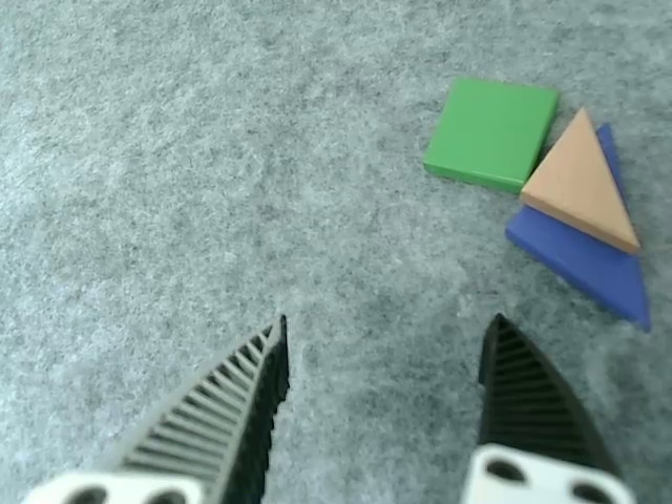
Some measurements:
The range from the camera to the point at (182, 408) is 89 millimeters.
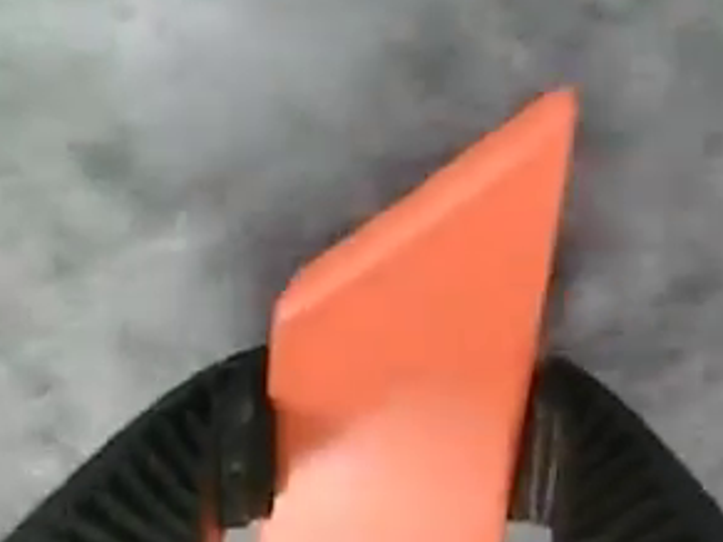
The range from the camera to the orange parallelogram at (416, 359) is 111 millimeters.
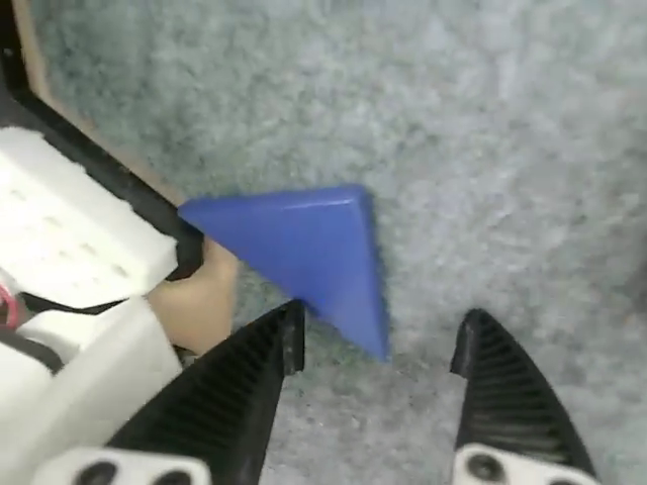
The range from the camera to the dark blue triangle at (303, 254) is 118 millimeters.
